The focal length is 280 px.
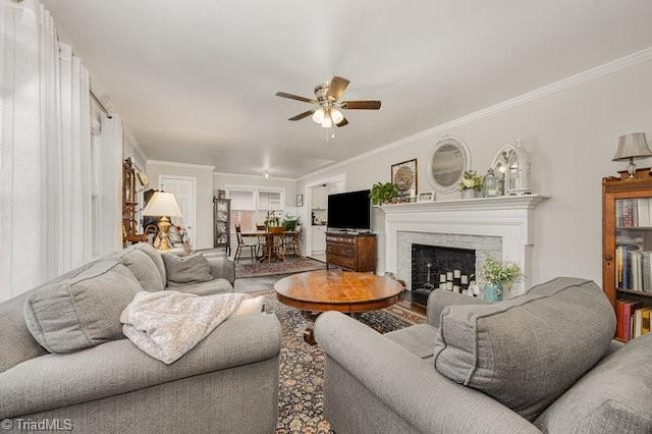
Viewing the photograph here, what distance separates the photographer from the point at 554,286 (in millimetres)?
1078

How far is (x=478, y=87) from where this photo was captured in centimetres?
271

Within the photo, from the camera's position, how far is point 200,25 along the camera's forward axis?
1.85m

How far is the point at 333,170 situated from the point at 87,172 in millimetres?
4918

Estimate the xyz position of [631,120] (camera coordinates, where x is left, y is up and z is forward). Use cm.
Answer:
(-245, 77, 224)

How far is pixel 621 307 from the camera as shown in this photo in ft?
6.81

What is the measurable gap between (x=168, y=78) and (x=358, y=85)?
175 cm

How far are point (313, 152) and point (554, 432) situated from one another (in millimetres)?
5098

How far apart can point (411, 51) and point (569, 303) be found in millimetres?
1980

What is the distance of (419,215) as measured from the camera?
4.06 metres

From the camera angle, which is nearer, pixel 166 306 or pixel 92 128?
pixel 166 306

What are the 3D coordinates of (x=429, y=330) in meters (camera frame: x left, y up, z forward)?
(-0.61, -0.67, 1.65)

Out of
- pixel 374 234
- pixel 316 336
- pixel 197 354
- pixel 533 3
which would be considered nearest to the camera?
pixel 197 354

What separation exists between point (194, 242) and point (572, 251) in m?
6.77

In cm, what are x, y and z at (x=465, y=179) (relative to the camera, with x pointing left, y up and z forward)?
(-162, 43, 325)

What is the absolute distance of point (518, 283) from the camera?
2.87 m

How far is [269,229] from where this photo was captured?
23.4 ft

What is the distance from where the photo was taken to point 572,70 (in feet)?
7.94

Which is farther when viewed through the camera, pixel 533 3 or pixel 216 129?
pixel 216 129

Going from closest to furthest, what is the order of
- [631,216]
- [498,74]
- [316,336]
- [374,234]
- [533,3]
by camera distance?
[316,336] < [533,3] < [631,216] < [498,74] < [374,234]

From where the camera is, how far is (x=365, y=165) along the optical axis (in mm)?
5457

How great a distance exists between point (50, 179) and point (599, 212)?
4.06 metres

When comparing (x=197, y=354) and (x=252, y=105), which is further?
(x=252, y=105)
